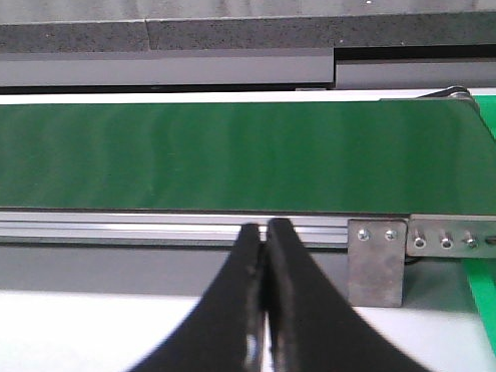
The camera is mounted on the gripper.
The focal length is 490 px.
Operator: Suppose a robot must pull the metal bracket, not push it, so it lines up with the image centre. Which side of the metal bracket should the gripper hold, right or left?
Robot: Left
Operator: Pushed sideways the short way to the frame's border, which border does the metal bracket hit, left or right?
Robot: Right
